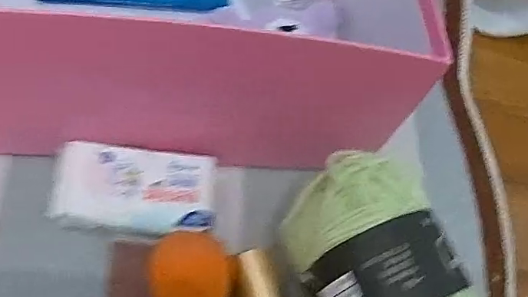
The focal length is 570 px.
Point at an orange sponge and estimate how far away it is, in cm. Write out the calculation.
Pixel: (189, 283)
Edge pixels: (148, 260), (229, 295)
Size in pixels = √((229 - 148)² + (295 - 260)²) = 88 px
Real size ≈ 4.1 cm
Depth = focal length · real size / size in pixels = 570 · 4.1 / 88 = 26.6 cm
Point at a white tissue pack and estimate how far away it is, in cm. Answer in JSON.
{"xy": [132, 191], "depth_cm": 27.0}
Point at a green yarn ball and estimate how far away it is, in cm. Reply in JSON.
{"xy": [381, 275], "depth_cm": 24.5}
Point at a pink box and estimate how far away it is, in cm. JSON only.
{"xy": [136, 91], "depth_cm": 24.4}
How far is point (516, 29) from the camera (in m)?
0.470
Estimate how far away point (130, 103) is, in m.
0.251
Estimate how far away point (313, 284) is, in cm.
26.1
